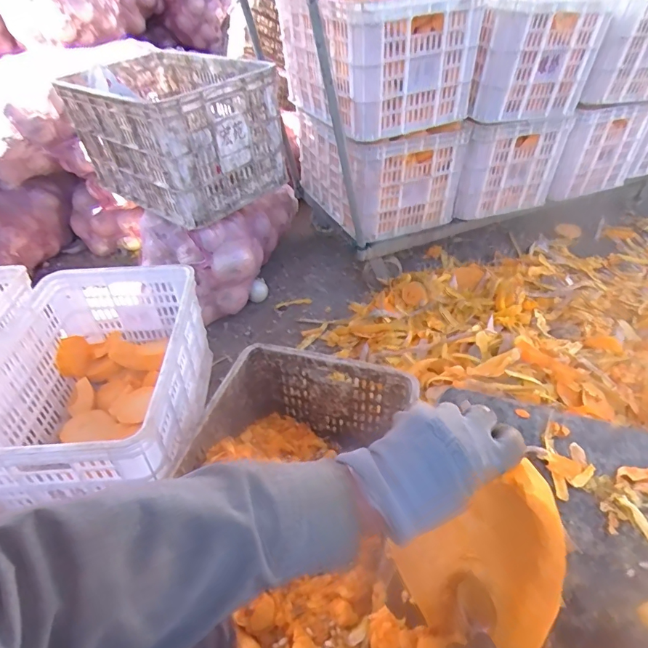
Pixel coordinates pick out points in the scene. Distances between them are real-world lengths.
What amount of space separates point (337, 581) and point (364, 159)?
93.5cm

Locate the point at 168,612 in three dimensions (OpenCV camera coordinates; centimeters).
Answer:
(-9.5, 17.6, 26.2)

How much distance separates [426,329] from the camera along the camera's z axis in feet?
3.96

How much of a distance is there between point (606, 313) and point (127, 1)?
6.433ft

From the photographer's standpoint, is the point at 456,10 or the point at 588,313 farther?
the point at 588,313

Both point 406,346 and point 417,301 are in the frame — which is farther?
point 417,301

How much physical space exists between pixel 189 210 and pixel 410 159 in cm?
59.1

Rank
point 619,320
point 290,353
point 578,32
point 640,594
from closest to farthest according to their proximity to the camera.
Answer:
point 640,594
point 290,353
point 578,32
point 619,320

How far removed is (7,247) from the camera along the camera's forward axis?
4.432ft

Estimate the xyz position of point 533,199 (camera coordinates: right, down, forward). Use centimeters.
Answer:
(67.5, -40.1, 137.8)

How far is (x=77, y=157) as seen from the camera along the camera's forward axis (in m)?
1.33

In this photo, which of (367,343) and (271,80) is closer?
(271,80)

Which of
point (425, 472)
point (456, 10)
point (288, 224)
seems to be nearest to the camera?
point (425, 472)

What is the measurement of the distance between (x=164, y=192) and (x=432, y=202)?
28.92 inches

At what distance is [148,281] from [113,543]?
0.91 m

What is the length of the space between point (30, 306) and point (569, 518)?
1075mm

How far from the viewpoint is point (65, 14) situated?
1302 mm

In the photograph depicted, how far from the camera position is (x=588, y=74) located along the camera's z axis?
114.5cm

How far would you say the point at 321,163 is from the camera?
1288mm

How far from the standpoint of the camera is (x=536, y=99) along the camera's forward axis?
114.2 centimetres

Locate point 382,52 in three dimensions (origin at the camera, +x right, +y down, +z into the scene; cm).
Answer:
(12.7, -59.1, 93.2)

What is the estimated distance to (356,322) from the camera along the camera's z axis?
4.130 ft

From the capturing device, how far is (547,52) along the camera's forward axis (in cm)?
105.7
